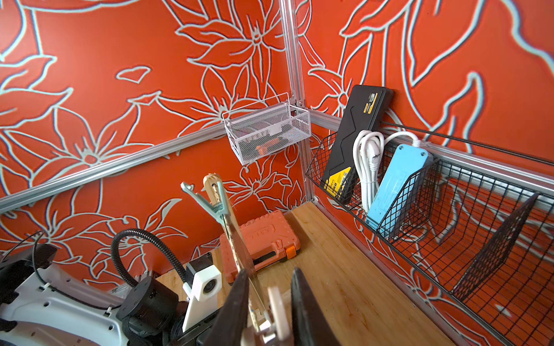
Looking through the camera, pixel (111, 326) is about 30.2 centimeters away.
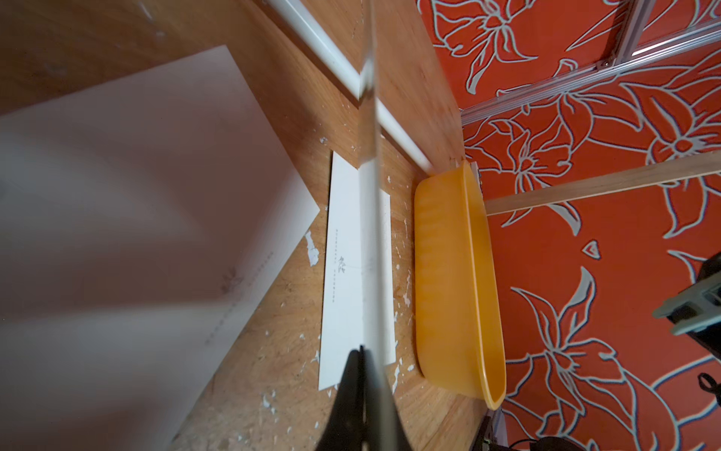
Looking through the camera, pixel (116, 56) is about 8.6 centimeters away.
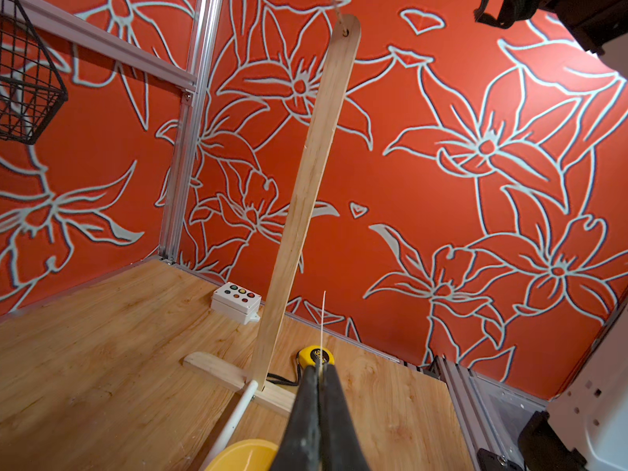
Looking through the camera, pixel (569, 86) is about 46.1 centimeters away.
